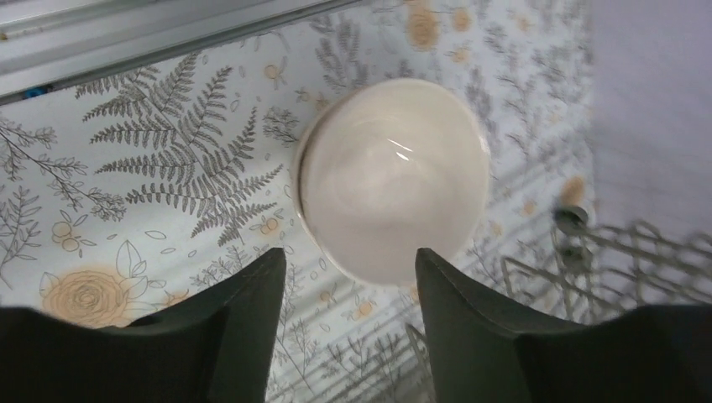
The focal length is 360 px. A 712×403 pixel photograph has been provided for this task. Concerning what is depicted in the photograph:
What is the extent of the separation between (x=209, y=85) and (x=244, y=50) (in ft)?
0.105

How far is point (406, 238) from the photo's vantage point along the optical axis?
0.807 ft

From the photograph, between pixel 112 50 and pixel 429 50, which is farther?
pixel 429 50

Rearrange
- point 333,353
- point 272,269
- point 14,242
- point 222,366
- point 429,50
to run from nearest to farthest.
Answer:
point 222,366 < point 272,269 < point 14,242 < point 429,50 < point 333,353

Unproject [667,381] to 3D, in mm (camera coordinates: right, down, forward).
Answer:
(30, 17, 34)

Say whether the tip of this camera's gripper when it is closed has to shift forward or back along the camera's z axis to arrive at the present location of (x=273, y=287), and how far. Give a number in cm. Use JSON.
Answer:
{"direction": "back", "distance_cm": 2.7}

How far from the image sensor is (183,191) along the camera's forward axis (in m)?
0.237

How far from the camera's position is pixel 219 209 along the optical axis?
0.249m

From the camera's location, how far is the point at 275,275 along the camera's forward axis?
0.126 meters

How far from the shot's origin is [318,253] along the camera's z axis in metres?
0.288

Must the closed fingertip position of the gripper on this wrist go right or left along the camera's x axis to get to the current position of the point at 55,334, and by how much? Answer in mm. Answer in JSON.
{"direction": "left", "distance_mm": 30}

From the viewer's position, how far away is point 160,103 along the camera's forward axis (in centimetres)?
22.0

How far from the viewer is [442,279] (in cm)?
10.4

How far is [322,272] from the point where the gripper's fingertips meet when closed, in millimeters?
150

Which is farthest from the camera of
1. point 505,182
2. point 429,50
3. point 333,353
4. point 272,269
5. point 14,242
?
point 505,182

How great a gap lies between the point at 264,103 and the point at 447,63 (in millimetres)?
156

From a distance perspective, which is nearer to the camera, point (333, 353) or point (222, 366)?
point (222, 366)

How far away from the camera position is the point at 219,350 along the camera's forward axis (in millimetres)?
75

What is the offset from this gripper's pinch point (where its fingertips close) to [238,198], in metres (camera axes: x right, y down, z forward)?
(-0.082, -0.023, 0.103)

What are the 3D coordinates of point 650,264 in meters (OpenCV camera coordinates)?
(0.305, 0.061, 0.372)

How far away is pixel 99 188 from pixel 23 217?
0.135ft

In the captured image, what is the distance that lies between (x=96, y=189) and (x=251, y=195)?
0.092 meters

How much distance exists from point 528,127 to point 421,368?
0.264m

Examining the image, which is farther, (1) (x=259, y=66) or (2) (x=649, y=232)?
(2) (x=649, y=232)

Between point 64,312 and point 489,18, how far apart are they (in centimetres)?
38.2

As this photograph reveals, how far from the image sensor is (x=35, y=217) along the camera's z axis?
0.207 metres

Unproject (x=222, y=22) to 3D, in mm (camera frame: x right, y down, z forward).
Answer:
(-88, -118, 231)
